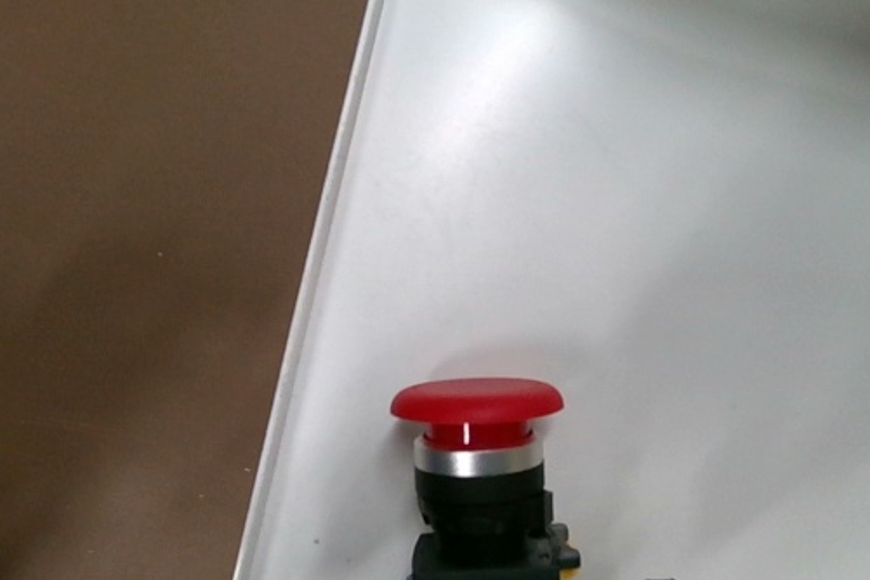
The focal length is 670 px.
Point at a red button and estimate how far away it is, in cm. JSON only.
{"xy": [485, 412], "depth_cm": 15.2}
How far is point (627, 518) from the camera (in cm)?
19.1
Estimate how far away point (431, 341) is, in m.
0.186
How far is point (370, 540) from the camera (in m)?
0.187
